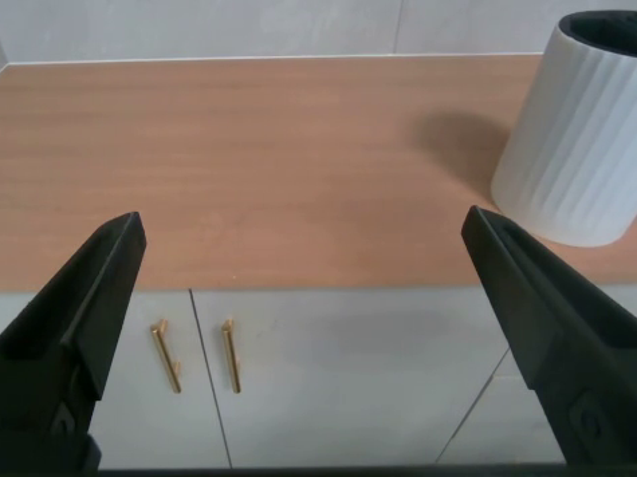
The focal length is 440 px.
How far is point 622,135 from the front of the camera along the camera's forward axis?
416 mm

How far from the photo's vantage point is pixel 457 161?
0.626 metres

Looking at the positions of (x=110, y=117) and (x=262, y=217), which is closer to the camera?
(x=262, y=217)

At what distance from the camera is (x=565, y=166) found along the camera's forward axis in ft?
1.494

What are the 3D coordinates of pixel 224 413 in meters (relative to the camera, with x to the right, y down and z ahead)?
(-0.153, 0.283, 0.693)

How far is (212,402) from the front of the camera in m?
0.661

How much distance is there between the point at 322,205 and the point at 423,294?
0.500 feet

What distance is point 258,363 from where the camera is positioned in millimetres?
581

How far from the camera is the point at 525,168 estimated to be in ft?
1.614

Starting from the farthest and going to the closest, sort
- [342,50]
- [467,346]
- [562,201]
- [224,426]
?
[342,50]
[224,426]
[467,346]
[562,201]

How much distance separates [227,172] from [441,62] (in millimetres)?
567

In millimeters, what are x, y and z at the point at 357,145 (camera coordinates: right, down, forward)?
(53, -134, 645)

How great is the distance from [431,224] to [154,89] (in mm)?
550

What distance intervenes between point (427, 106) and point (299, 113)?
216 millimetres

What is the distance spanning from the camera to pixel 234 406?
67.7 centimetres

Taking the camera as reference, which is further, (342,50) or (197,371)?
(342,50)

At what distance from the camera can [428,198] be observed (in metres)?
0.552

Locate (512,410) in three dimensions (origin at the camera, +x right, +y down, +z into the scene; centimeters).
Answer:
(31.5, 28.3, 74.8)

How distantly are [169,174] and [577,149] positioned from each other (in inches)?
17.92

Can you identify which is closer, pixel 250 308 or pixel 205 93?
pixel 250 308

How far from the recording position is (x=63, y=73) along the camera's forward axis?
807 mm

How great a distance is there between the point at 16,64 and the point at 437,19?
2.761 ft

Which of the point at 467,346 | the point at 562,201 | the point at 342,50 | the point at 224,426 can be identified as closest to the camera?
the point at 562,201
